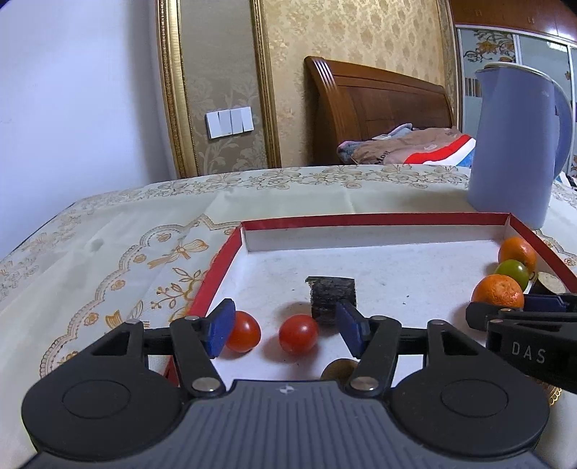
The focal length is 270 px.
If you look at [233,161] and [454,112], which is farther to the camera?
[454,112]

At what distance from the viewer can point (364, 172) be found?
511mm

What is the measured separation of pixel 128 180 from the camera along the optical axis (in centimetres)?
78.4

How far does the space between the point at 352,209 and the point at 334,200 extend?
0.040m

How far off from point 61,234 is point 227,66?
0.740m

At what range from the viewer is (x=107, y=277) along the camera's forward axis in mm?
264

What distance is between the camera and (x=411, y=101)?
1.509m

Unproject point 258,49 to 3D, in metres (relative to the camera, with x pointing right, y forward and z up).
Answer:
(-0.106, 0.819, 0.703)

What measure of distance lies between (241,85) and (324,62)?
1.488ft

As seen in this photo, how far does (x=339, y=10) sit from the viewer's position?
1027 mm

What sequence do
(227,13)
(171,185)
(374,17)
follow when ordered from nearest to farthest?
(171,185)
(227,13)
(374,17)

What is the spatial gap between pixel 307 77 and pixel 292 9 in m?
0.349

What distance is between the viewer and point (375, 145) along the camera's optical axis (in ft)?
3.464

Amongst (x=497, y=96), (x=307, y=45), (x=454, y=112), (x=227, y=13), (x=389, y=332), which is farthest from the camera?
(x=454, y=112)

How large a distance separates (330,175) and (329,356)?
0.396 metres

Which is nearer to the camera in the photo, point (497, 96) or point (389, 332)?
point (389, 332)

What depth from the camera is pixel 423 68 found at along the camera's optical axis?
67.29 inches

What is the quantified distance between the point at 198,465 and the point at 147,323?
19.4cm

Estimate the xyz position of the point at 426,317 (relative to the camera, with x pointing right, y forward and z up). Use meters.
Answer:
(0.108, 0.183, -0.060)

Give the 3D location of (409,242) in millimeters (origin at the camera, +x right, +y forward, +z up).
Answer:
(130, 266, -2)

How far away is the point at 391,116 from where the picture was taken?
1372mm

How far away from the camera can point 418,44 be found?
5.180ft

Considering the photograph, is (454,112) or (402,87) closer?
(402,87)
